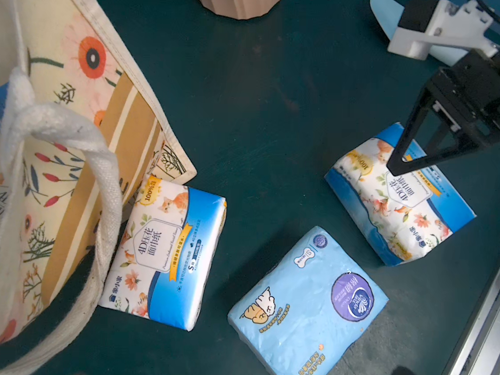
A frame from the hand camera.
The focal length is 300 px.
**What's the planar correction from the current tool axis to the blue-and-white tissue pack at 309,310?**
6.9 centimetres right / 13.3 centimetres down

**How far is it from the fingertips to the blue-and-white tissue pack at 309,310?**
21.3 centimetres

